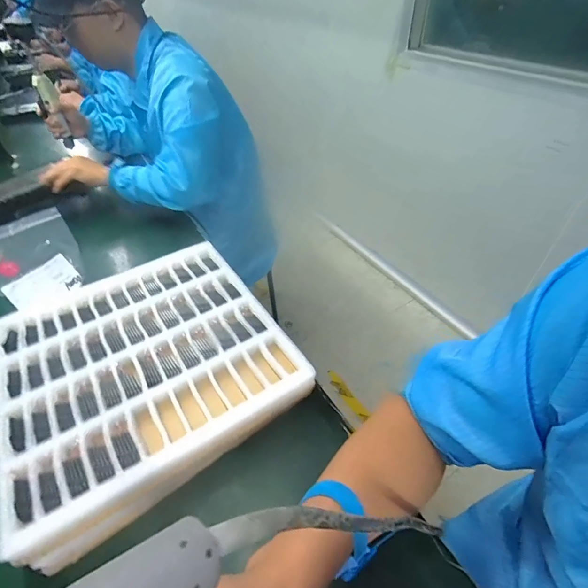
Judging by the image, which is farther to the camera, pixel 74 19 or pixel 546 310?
pixel 74 19

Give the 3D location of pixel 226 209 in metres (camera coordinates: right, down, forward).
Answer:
(-0.193, -0.243, 0.978)

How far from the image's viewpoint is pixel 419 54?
3.625 ft

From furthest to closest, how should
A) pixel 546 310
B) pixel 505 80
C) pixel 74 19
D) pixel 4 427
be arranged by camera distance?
pixel 505 80 → pixel 74 19 → pixel 4 427 → pixel 546 310

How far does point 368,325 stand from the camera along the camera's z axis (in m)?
1.484

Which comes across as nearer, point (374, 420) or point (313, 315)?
point (374, 420)

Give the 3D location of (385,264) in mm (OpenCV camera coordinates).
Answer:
(445, -142, 1653)

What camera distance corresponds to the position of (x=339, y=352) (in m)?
1.452

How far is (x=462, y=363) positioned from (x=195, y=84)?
723 millimetres

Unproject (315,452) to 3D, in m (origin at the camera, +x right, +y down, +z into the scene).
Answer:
(0.026, 0.196, 0.422)

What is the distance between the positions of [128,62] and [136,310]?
594mm

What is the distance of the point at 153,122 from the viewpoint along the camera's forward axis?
73.2cm

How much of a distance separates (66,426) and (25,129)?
141.9 cm

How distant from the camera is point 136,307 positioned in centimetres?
50.8

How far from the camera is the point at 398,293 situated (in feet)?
5.196

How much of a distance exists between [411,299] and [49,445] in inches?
56.35

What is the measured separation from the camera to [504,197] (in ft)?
3.955

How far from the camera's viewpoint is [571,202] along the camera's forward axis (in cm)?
100.4

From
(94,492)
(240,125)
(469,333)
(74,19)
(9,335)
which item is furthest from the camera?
(469,333)

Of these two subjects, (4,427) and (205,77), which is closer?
(4,427)

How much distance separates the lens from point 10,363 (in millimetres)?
450

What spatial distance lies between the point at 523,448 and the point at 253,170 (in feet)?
3.082

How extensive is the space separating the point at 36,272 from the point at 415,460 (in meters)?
0.606
